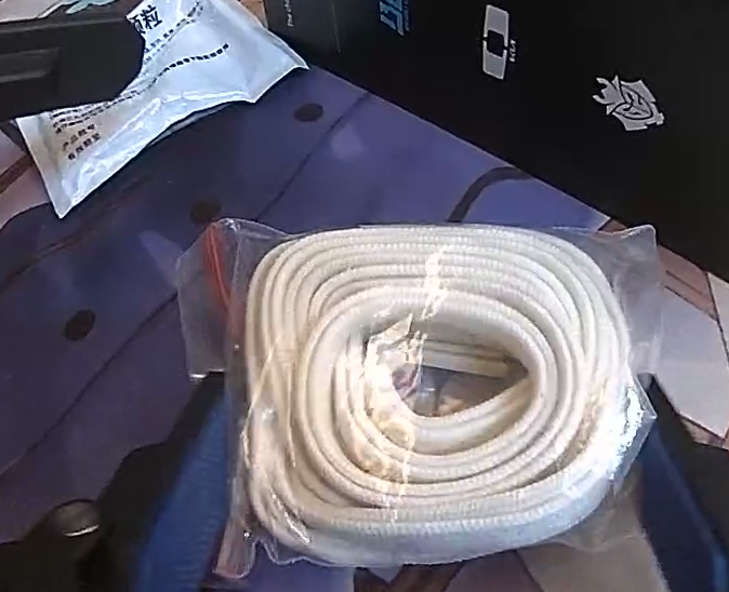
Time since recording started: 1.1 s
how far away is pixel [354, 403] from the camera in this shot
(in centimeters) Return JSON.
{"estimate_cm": 10.3}
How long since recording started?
It has been 1.1 s since recording started.
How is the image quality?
Slightly soft, with bright glare on plastic
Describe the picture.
A coiled white woven strap or cord in a clear plastic bag sits between blue and black gripper jaws, with a white printed packet and a black surface with logos behind it.
